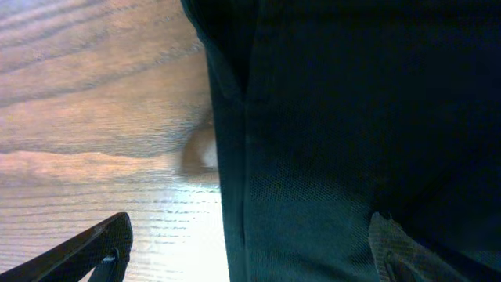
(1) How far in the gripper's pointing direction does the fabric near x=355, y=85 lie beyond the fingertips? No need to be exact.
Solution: 2 cm
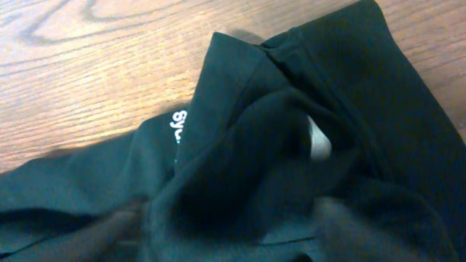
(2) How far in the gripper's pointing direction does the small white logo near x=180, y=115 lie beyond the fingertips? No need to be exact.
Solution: 10 cm
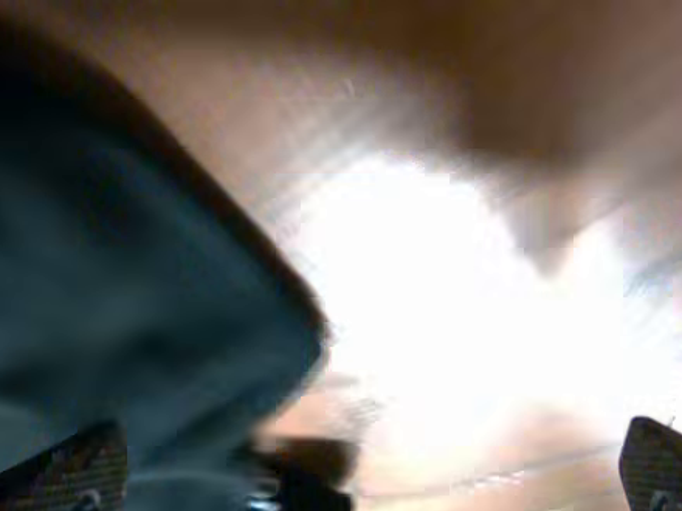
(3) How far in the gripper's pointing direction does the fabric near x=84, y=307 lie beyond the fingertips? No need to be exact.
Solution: 3 cm
